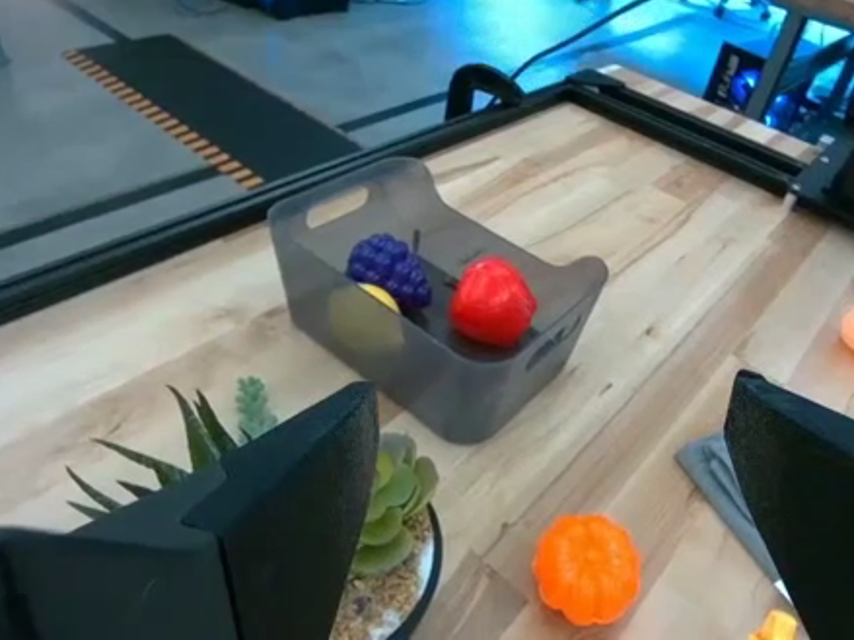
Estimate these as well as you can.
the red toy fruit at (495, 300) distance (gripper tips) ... 311mm
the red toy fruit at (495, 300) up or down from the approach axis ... down
